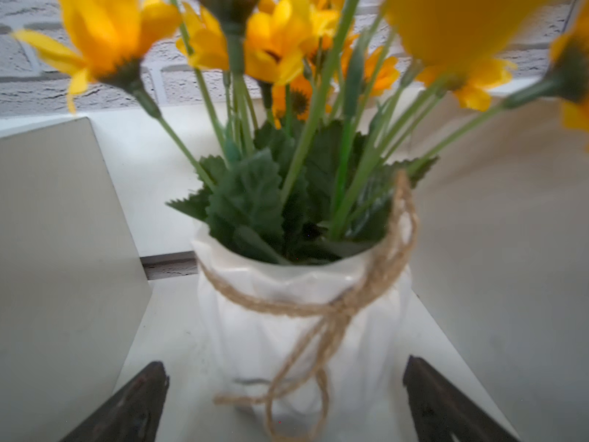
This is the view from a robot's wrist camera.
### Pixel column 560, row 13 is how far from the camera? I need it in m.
approximately 0.378 m

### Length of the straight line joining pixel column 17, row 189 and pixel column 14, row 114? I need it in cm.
approximately 30.1 cm

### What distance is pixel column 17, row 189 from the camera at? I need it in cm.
approximately 12.8 cm

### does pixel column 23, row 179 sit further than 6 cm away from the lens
yep

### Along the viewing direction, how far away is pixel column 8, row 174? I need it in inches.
approximately 4.9 in

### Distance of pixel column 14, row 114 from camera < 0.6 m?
yep

